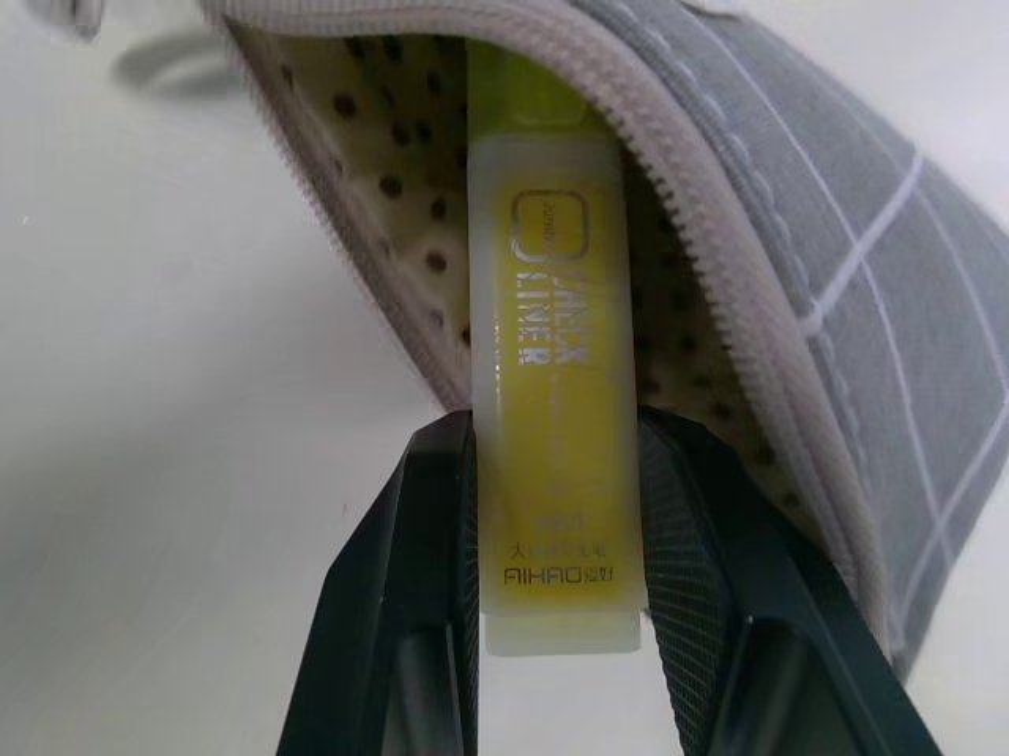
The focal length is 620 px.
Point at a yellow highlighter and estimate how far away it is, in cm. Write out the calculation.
Location: (552, 361)
Opposite edges: (472, 350), (633, 344)
Apparent size = √((633 - 472)² + (350 - 344)²) = 161 px
Actual size ≈ 2.3 cm
Distance from the camera = focal length × actual size / apparent size = 620 × 2.3 / 161 = 8.9 cm
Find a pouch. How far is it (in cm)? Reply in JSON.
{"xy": [820, 268], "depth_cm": 7.4}
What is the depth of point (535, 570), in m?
0.088
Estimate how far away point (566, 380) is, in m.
0.089
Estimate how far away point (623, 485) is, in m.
0.089
